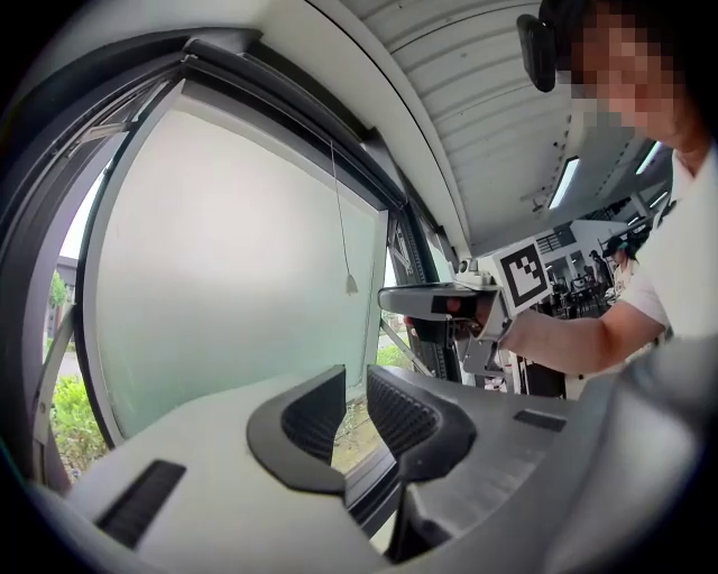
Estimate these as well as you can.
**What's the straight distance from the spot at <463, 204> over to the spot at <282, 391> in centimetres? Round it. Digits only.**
300

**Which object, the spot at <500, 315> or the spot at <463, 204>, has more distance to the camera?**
spot at <463, 204>

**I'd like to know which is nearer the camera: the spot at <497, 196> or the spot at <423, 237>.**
spot at <423, 237>

